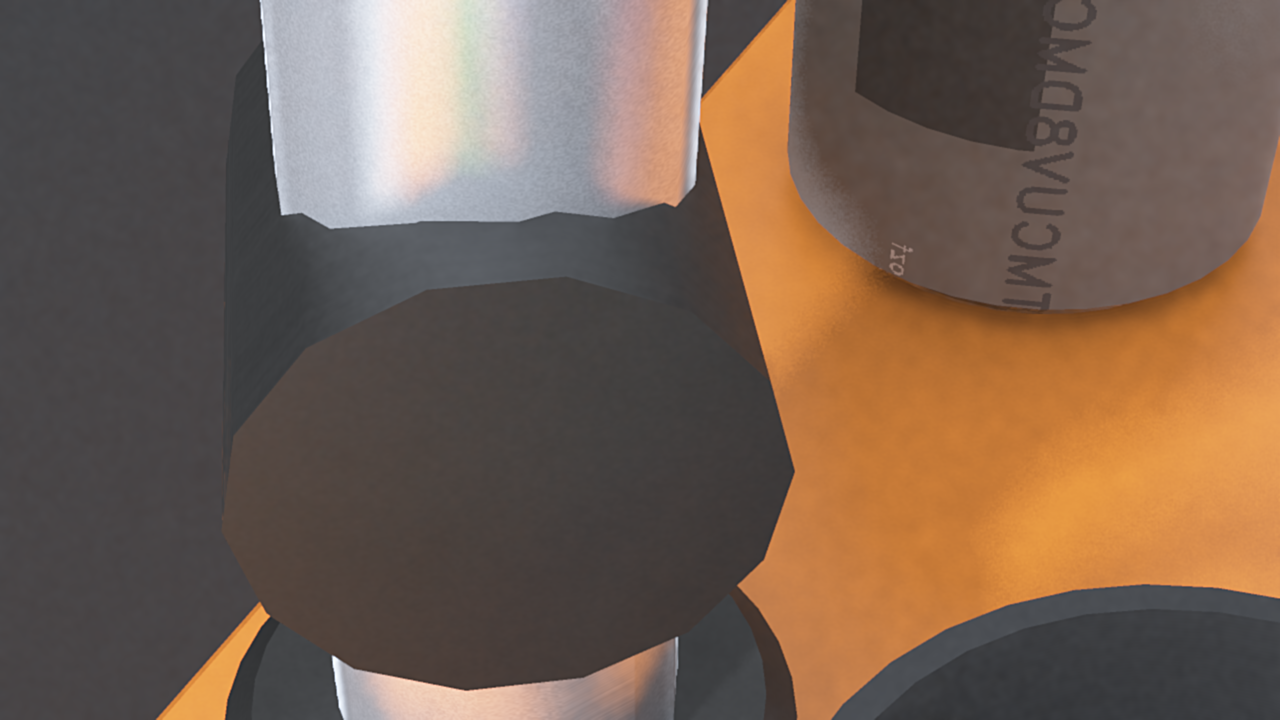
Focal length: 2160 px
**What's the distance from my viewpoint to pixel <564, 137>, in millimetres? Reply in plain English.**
The z-distance from the camera to pixel <564, 137> is 189mm.

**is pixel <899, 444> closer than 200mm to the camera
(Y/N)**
N.

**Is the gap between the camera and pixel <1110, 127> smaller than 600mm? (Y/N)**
Y.

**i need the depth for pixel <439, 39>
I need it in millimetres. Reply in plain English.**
Relative to the camera, pixel <439, 39> sits at a depth of 181mm.

